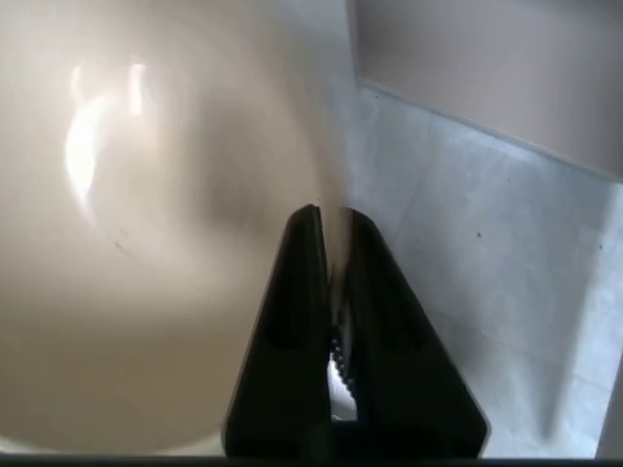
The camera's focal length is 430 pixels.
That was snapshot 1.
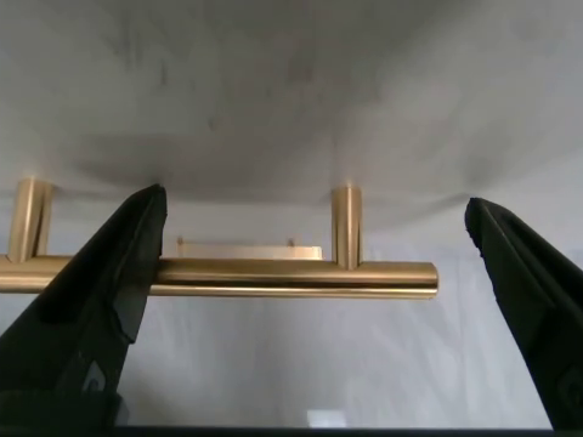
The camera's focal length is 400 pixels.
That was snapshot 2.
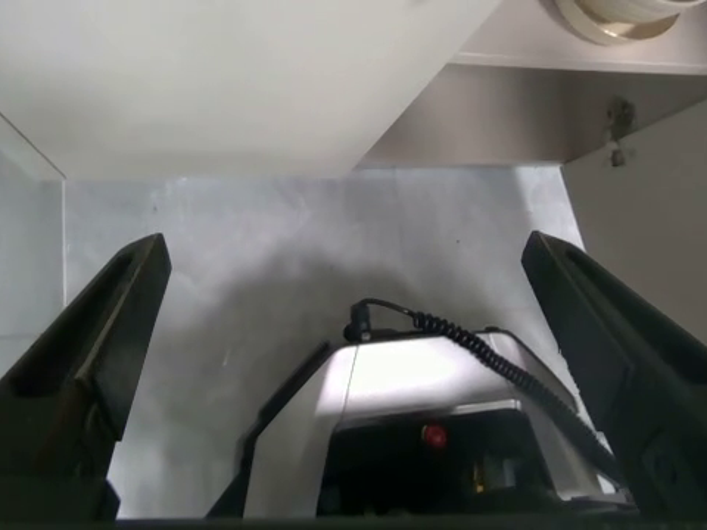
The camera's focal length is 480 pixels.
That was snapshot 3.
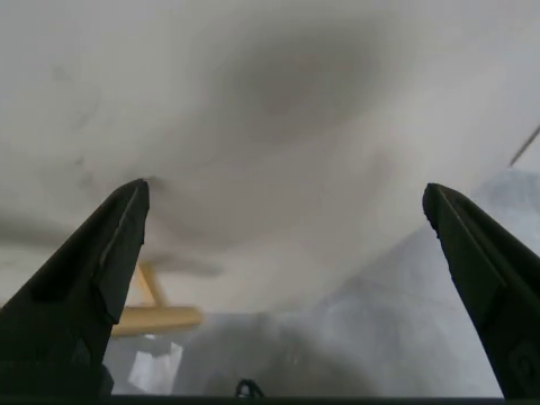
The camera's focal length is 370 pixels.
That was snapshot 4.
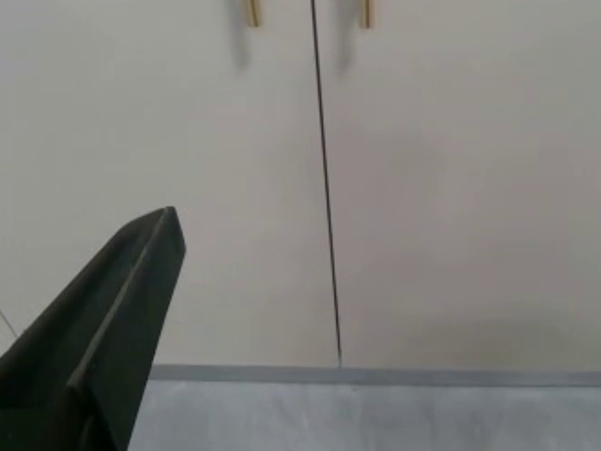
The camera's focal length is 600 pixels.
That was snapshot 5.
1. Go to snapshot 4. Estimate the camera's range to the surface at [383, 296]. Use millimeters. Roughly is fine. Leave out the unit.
696
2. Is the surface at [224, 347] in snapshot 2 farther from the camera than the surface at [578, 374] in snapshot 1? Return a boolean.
false
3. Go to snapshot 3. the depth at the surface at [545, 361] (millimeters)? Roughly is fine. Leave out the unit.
934
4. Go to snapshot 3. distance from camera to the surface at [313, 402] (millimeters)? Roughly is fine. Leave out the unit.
572
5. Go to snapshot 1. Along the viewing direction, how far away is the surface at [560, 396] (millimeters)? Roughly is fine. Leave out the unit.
622
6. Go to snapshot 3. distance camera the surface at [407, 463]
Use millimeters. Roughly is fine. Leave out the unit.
604
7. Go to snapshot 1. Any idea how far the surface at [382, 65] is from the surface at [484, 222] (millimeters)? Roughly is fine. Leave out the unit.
277
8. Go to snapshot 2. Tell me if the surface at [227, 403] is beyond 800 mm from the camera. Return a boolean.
false
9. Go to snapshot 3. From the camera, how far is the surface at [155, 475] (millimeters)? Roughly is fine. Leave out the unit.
722
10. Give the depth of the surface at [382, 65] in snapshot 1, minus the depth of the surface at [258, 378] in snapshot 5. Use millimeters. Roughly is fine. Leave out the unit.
-338
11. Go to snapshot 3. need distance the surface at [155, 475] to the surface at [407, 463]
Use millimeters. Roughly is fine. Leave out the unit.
402
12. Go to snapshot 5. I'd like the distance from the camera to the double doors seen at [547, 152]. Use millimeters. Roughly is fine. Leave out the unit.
515
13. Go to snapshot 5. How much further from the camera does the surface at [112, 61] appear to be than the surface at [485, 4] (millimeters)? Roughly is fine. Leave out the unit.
70
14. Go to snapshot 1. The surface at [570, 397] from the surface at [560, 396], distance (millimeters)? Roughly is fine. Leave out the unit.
14
